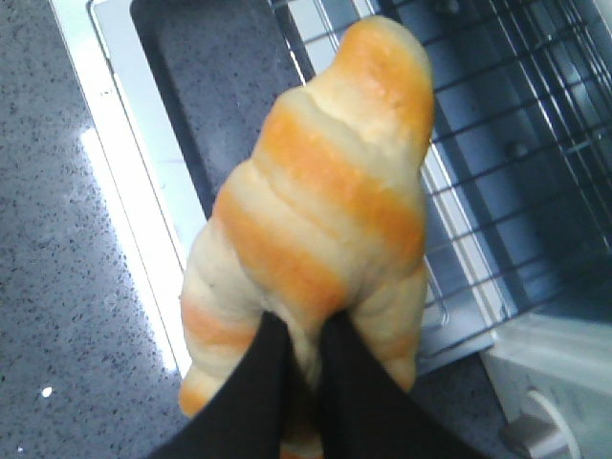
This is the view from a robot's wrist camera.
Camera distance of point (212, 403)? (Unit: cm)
8 cm
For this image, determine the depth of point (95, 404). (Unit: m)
0.26 m
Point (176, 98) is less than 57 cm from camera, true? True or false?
true
